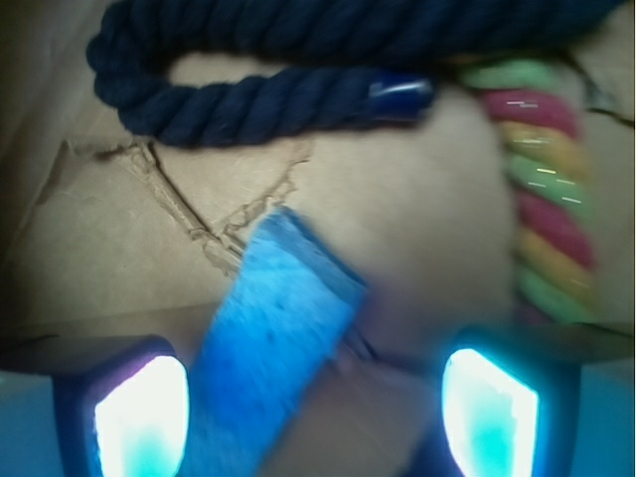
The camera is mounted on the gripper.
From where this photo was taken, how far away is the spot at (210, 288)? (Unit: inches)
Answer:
3.8 in
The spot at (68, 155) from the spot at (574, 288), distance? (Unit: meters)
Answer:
0.150 m
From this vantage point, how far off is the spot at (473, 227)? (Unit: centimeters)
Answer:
8.9 cm
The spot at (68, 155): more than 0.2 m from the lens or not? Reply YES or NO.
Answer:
NO
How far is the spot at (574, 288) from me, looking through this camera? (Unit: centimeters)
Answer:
7.9 cm
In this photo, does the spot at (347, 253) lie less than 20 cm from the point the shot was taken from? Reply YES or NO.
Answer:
YES
